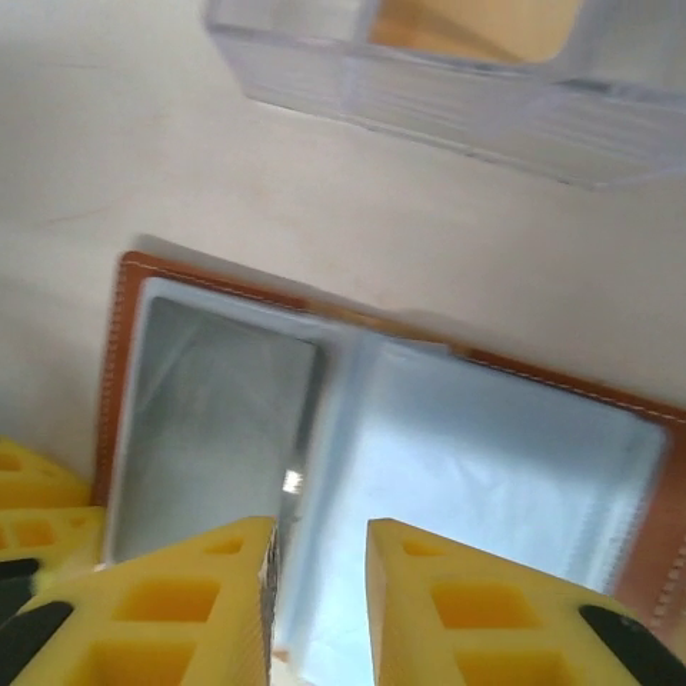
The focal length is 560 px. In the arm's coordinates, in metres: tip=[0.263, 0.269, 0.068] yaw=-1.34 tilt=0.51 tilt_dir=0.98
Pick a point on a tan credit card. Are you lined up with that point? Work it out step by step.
Tan credit card: pixel (475, 22)
Spot straight below the gripper: (396, 453)
Gap right in the picture ≈ 0.016 m
Gap up in the picture ≈ 0.103 m
Picture right, in the arm's axes = (cos(yaw), sin(yaw)) = (cos(-1.34), sin(-1.34)) = (0.229, -0.973)
Picture up, in the arm's axes = (-sin(yaw), cos(yaw)) = (0.973, 0.229)
Move = gap right * picture right + gap up * picture up = 0.016 * (0.229, -0.973) + 0.103 * (0.973, 0.229) = (0.104, 0.008) m
Goal = tip + move = (0.263, 0.269) + (0.104, 0.008) = (0.367, 0.277) m
Distance to move = sqrt(0.104^2 + 0.008^2) = 0.104 m
Lined up (within 0.02 m)? 0.104 >= 0.02, so no
